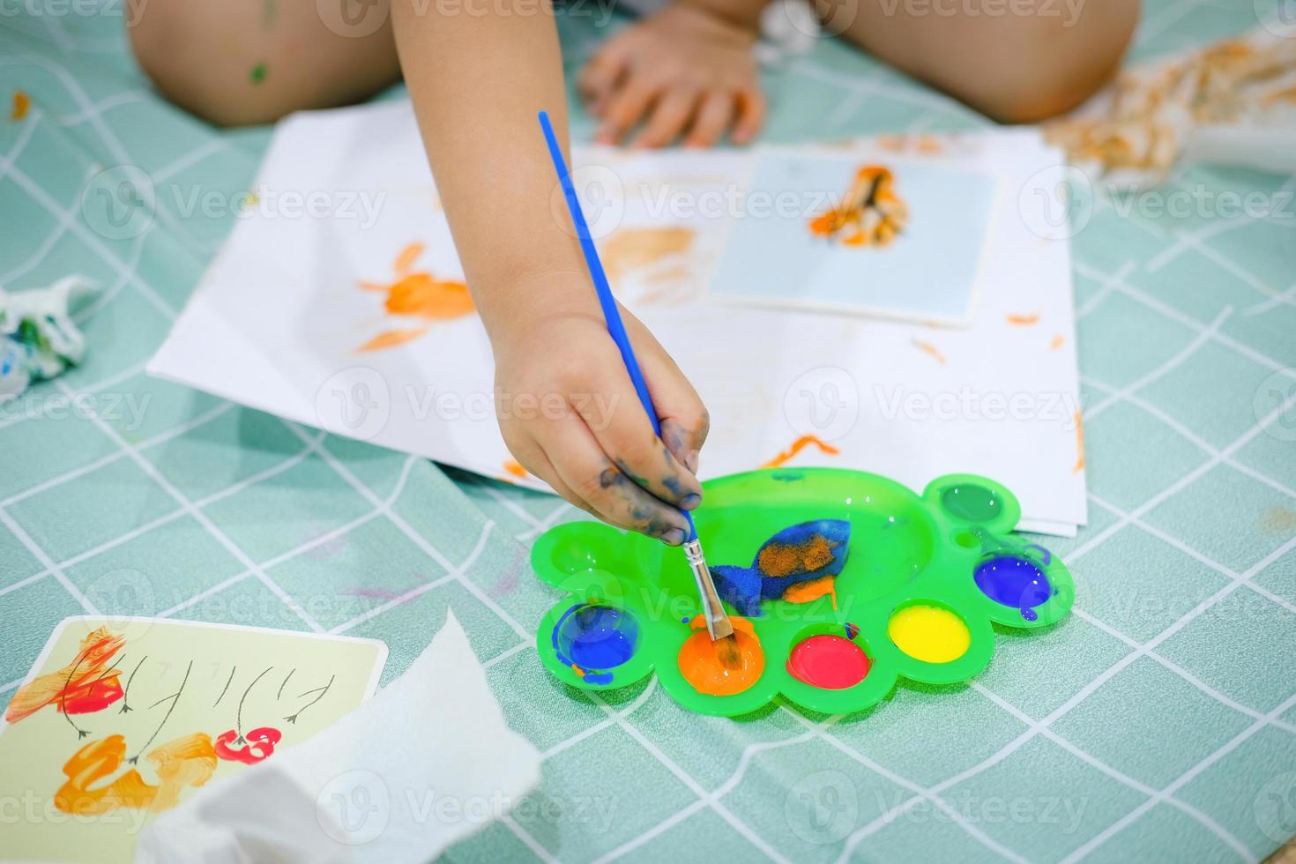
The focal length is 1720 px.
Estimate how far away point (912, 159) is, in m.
0.69
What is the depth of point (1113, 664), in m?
0.50
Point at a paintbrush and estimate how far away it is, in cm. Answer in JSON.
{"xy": [642, 388], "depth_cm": 47.6}
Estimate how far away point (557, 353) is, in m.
0.48
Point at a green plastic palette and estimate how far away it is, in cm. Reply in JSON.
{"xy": [877, 588], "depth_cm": 52.0}
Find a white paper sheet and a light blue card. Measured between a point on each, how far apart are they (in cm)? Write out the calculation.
White paper sheet: at (661, 272), depth ≈ 64.5 cm
Light blue card: at (858, 270), depth ≈ 63.8 cm
Gap in the image plane ≈ 7.3 cm
Depth gap = 64.5 - 63.8 = 0.7 cm
Total distance = sqrt(gap in the image plane^2 + depth gap^2) = sqrt(7.3^2 + 0.7^2) = 7.3 cm
